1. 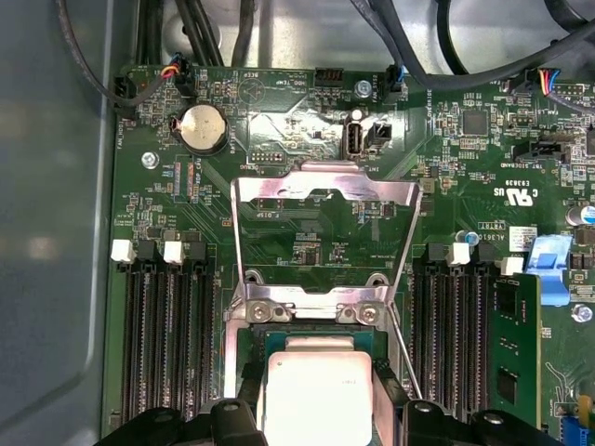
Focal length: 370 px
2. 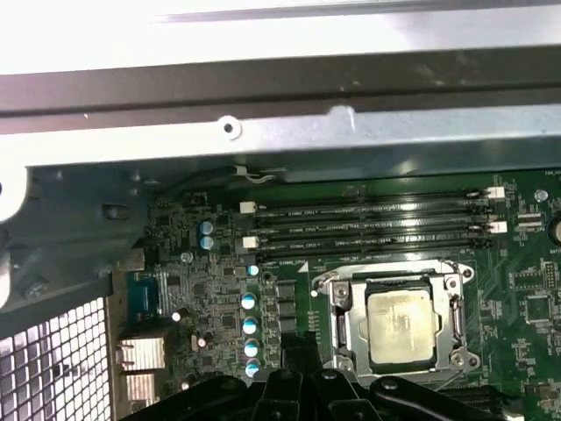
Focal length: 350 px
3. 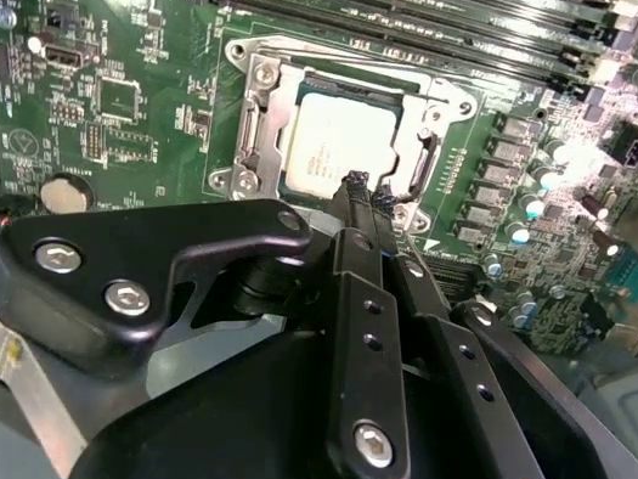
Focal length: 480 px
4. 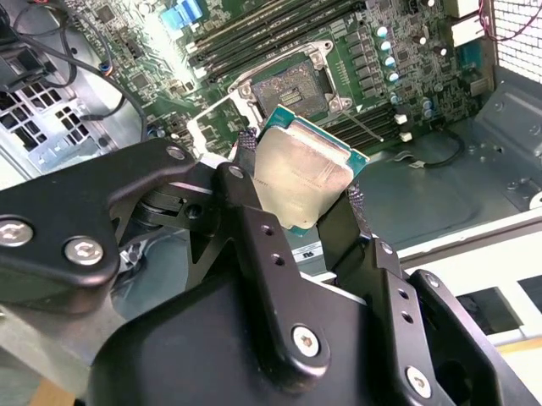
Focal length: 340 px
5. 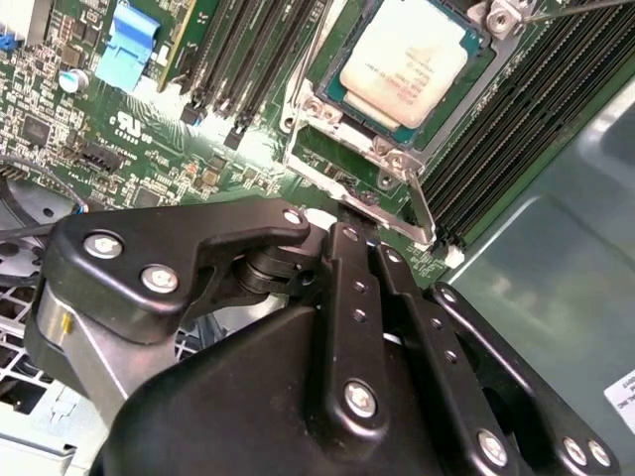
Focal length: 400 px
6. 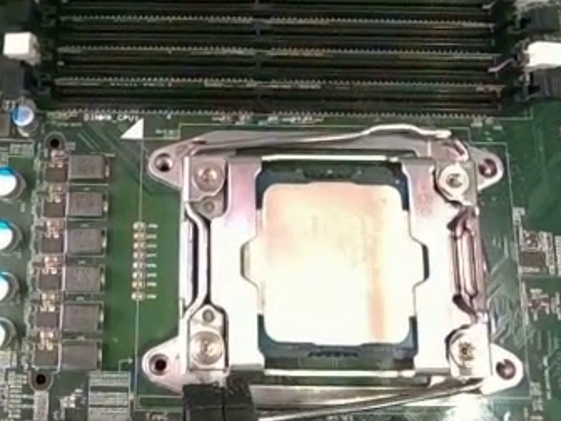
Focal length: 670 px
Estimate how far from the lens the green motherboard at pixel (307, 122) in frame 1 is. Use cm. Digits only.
16.6
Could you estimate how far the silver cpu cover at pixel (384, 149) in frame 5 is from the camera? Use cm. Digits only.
18.7
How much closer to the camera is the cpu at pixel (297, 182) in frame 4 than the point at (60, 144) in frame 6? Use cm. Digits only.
4.0
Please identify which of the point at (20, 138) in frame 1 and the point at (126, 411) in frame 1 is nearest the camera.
point at (20, 138) in frame 1
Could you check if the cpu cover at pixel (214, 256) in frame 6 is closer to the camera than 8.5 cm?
No
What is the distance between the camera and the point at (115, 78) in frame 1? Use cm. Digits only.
15.6
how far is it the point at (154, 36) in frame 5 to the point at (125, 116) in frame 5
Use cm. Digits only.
4.0
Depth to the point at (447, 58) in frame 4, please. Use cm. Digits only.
29.4
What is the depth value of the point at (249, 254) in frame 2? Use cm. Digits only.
20.3
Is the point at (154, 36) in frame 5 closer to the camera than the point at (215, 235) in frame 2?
Yes
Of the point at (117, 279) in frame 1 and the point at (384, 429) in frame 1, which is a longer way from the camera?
point at (117, 279) in frame 1
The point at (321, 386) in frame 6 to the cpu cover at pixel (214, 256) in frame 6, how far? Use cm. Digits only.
4.5
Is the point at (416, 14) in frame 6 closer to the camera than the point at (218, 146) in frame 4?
Yes
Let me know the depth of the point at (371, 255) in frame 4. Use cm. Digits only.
11.6
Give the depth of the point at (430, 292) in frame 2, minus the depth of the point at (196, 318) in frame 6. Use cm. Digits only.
3.2
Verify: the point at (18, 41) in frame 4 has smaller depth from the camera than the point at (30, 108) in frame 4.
Yes
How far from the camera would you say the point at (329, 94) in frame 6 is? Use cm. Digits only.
19.6
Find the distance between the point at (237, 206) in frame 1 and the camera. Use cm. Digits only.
16.0
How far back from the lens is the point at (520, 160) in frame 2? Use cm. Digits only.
18.9
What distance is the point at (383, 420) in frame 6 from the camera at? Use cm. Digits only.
18.6
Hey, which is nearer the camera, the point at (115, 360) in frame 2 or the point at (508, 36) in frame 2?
point at (115, 360) in frame 2
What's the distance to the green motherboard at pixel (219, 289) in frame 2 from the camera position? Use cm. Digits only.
21.6
